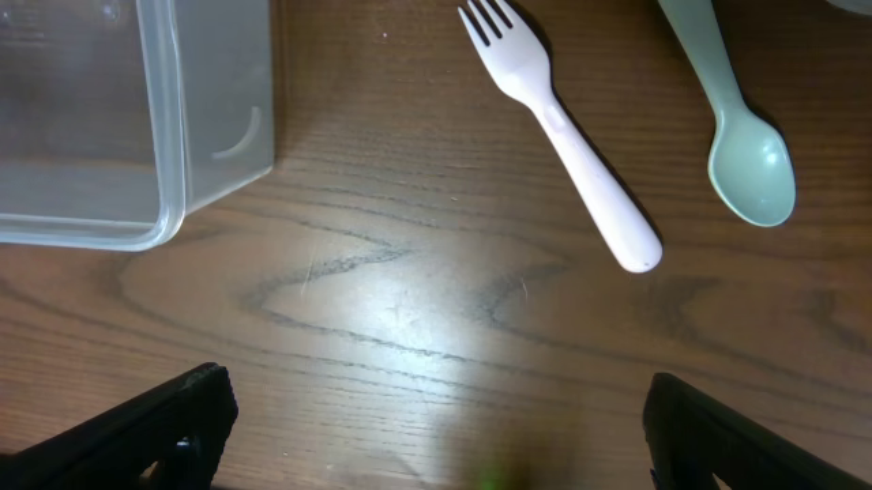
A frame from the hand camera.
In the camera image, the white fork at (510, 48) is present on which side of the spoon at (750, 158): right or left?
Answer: left
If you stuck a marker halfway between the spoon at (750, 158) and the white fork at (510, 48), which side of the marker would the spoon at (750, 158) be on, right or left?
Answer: right
